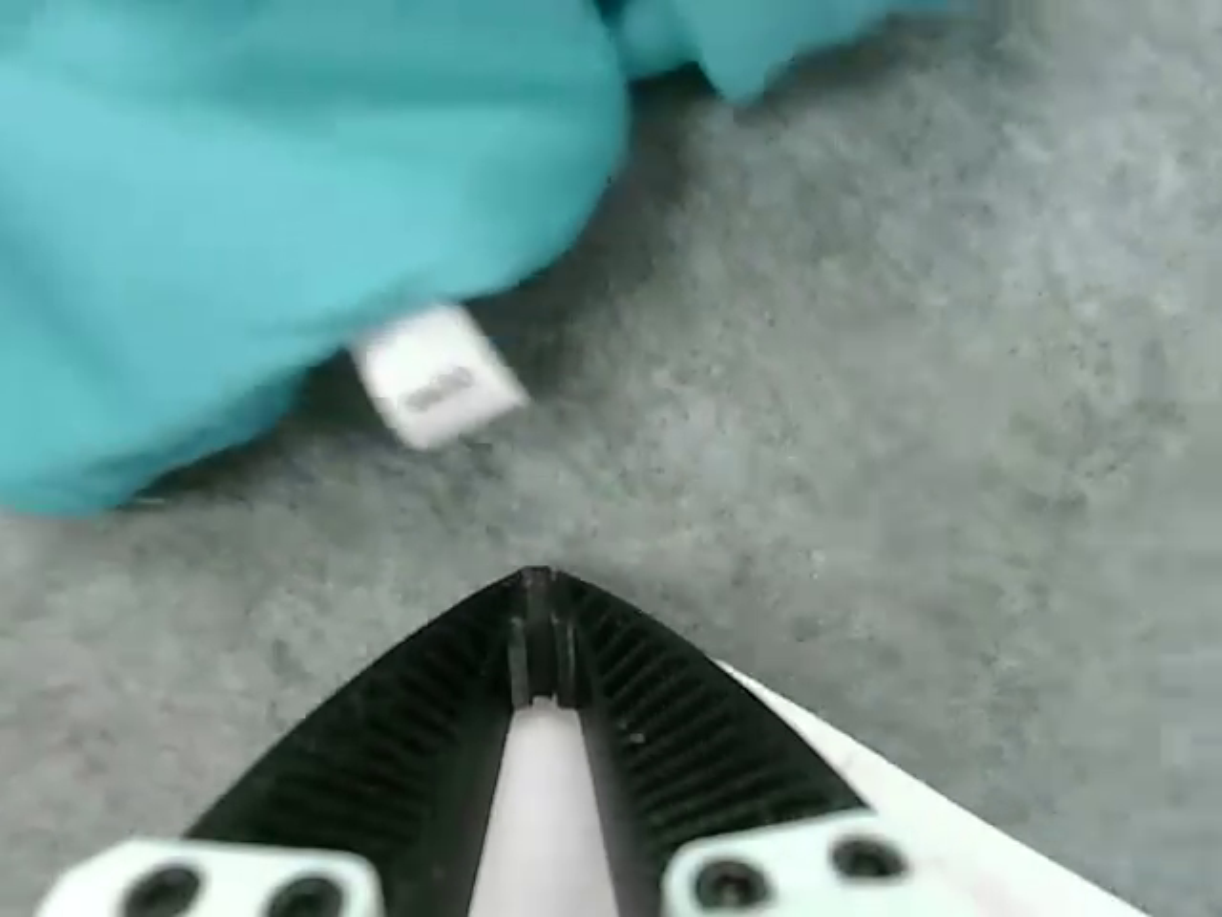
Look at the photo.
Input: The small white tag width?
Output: 1.4cm
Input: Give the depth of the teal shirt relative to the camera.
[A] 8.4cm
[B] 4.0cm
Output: A
